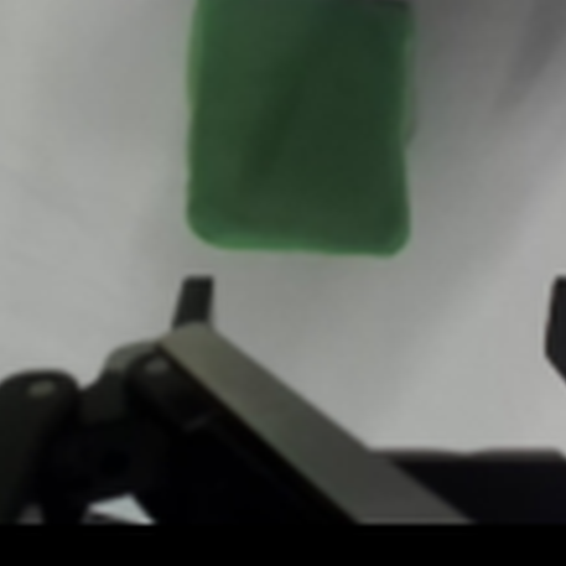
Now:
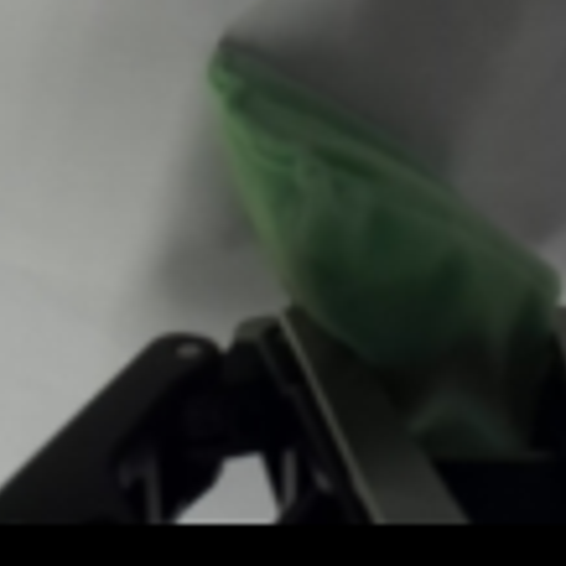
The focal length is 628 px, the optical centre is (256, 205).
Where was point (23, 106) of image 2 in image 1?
[9, 56]
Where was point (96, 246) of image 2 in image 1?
[58, 150]
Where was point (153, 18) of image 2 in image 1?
out of view
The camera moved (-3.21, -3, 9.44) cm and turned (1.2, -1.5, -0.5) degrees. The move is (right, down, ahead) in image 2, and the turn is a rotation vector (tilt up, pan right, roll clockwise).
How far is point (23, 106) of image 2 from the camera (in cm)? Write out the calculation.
In image 1: (9, 56)
Lens distortion: small
Without the rotation = (9, 56) rotated by (-1.2, 1.5, 0.5) degrees = (30, 69)
Parallax in y = 69 - 106 = -37 px
Pixels from centre = 69 - 205 = -136 px
Depth = (focal length * move down - pixels from centre * move ahead) / parallax = (628 * (-3) - (-136) * 9.44) / (-37) = (-1884 - (-1283.84)) / (-37) = -600.16 / (-37) = 16.2 cm
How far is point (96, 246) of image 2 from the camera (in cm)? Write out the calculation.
In image 1: (58, 150)
Lens distortion: small
Without the rotation = (58, 150) rotated by (-1.2, 1.5, 0.5) degrees = (77, 162)
Parallax in y = 162 - 246 = -84 px
Pixels from centre = 162 - 205 = -43 px
Depth = (focal length * move down - pixels from centre * move ahead) / parallax = (628 * (-3) - (-43) * 9.44) / (-84) = (-1884 - (-405.92)) / (-84) = -1478.08 / (-84) = 17.6 cm
